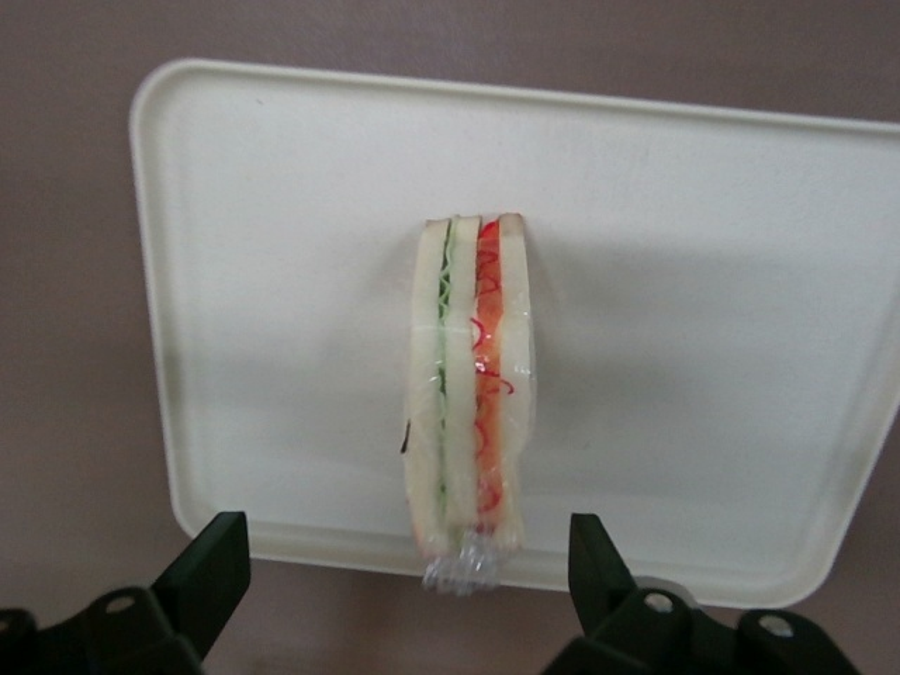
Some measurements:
If the robot kept only the left half of the image, would the part of the tray at pixel (280, 211) still be visible? Yes
A vertical line starts at the photo's centre and slides sideways. To cross the tray at pixel (280, 211) before reaching a side edge, which way should it slide, left or right? Left
